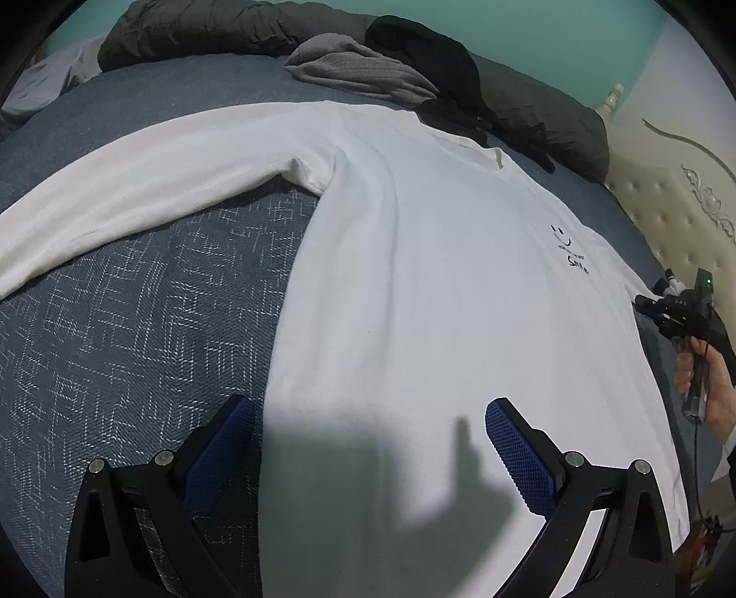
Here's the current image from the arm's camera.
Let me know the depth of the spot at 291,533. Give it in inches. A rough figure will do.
3 in
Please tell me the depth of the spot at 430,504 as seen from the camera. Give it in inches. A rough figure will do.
4 in
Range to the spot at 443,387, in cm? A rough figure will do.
13 cm
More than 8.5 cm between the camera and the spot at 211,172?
Yep
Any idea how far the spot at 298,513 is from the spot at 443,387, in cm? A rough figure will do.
9 cm
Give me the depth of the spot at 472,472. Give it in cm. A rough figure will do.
11 cm
